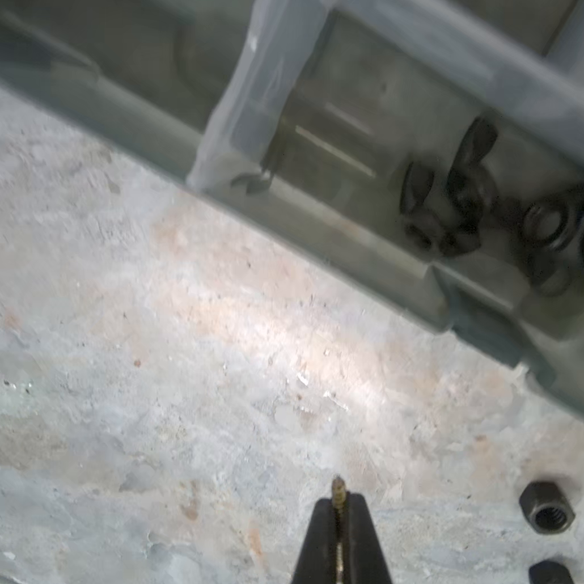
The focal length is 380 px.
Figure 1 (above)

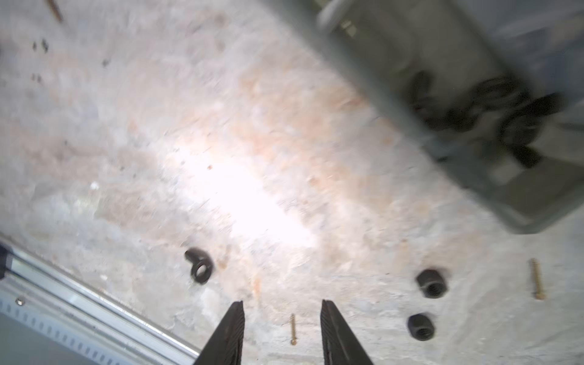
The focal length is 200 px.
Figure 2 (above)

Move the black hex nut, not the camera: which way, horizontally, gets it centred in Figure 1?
Left
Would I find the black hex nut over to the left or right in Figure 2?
Right
